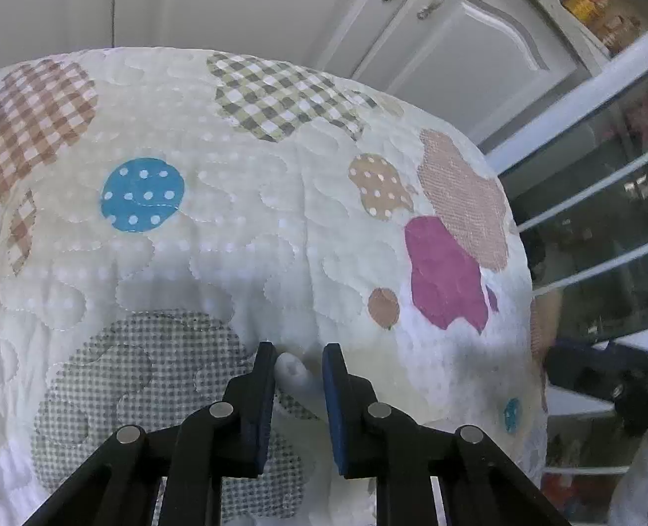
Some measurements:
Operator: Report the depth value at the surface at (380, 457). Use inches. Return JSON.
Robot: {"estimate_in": 2.5}
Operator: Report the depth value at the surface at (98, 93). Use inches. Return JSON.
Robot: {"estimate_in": 4.9}
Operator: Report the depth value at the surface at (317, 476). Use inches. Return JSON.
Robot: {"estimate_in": 4.4}
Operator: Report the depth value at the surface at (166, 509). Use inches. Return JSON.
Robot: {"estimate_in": 1.5}
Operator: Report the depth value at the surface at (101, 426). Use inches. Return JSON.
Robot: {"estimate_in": 3.2}
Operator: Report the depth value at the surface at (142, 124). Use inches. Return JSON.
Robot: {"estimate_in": 5.2}
